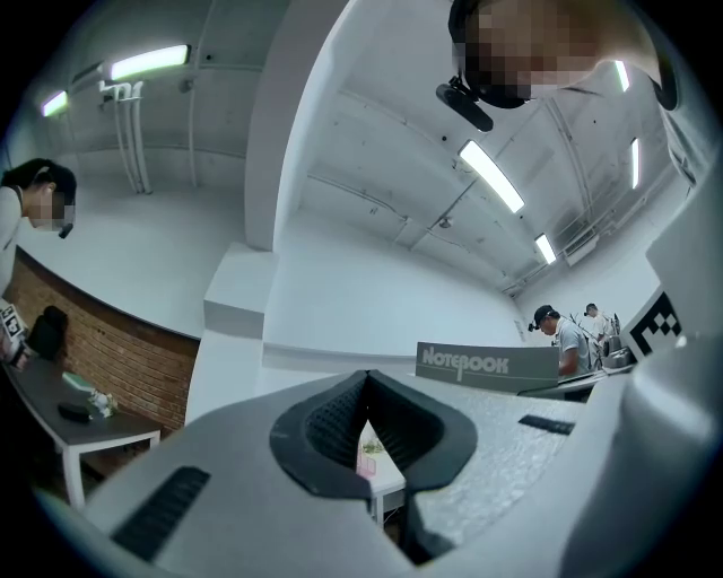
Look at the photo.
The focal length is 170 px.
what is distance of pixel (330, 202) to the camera roughly 6.6 feet
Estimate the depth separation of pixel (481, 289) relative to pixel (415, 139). roughly 5.7 feet
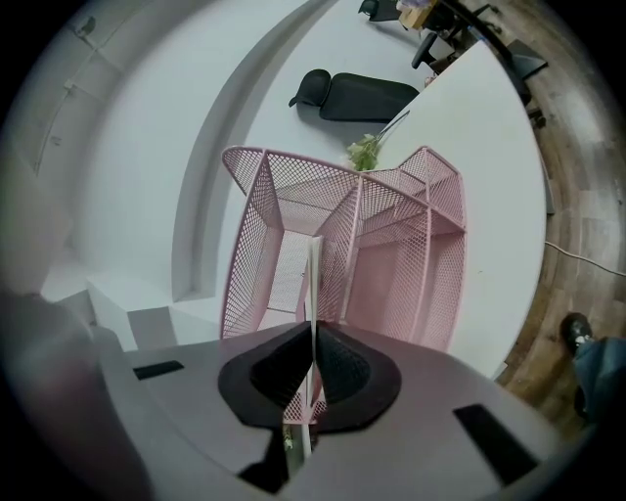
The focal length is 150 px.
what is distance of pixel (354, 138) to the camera roughly 2.2 feet
